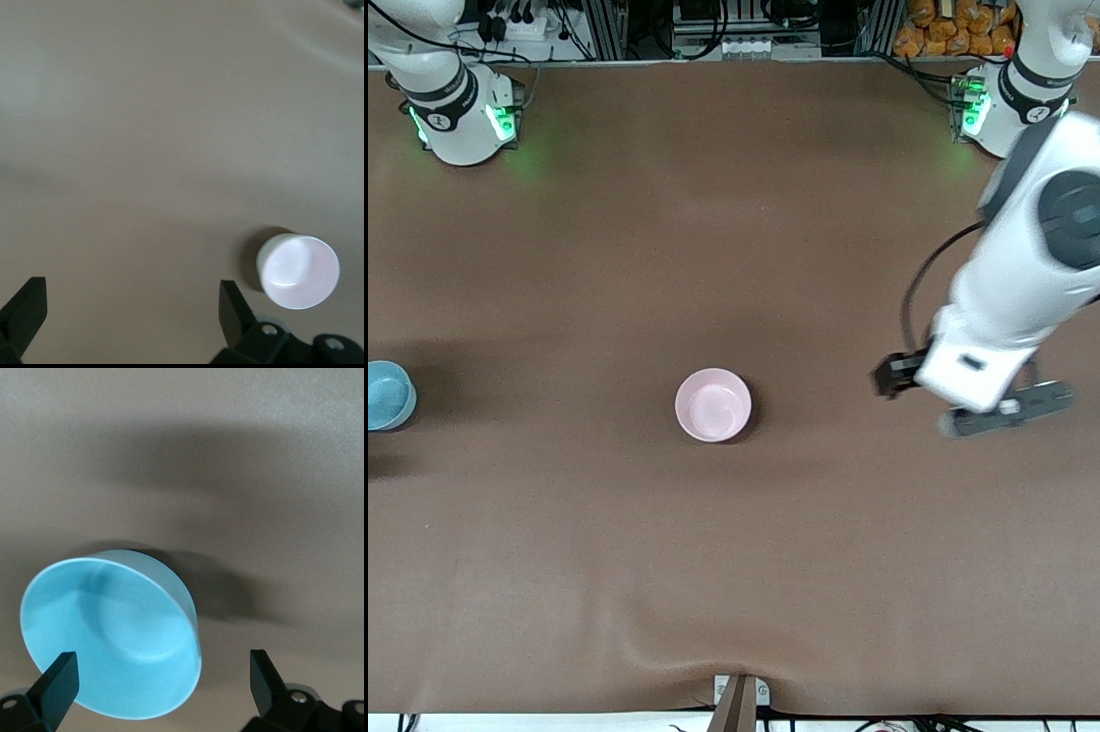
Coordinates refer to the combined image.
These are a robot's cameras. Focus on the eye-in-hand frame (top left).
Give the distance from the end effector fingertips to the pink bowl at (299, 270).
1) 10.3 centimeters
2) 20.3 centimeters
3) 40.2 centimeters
3
